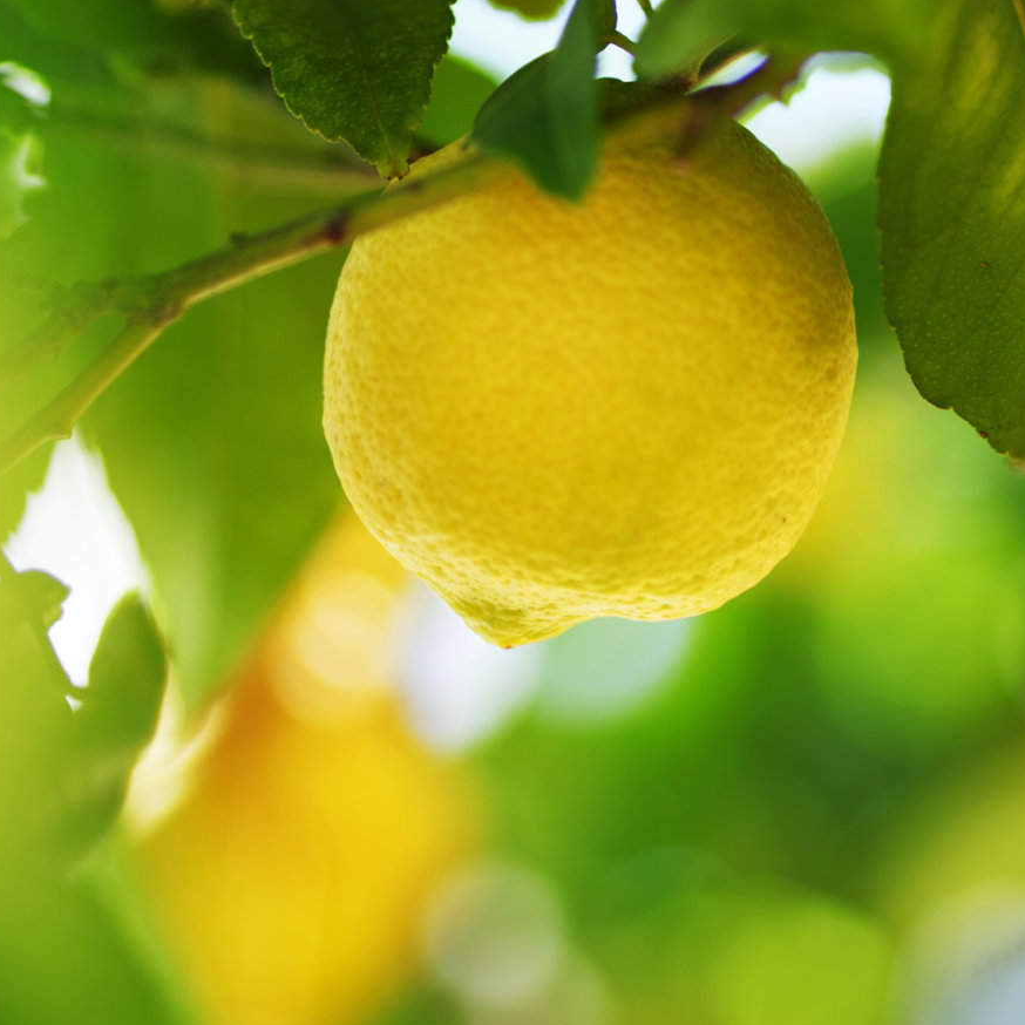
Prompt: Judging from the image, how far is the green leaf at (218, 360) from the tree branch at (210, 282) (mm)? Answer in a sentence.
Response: The straight-line distance between the green leaf at (218, 360) and the tree branch at (210, 282) is 116 mm.

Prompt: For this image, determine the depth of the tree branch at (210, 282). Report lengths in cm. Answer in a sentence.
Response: The estimated depth of the tree branch at (210, 282) from the camera is 23.6 cm.

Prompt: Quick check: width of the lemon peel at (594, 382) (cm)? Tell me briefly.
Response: The lemon peel at (594, 382) has a width of 6.6 cm.

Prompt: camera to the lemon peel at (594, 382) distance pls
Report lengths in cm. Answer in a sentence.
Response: The lemon peel at (594, 382) lies at roughly 22.5 cm from the camera.

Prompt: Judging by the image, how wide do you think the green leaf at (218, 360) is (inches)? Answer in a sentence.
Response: The true width of the green leaf at (218, 360) is 2.1 in.

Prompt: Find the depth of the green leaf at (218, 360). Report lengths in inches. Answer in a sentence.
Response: The estimated depth of the green leaf at (218, 360) from the camera is 13.8 in.

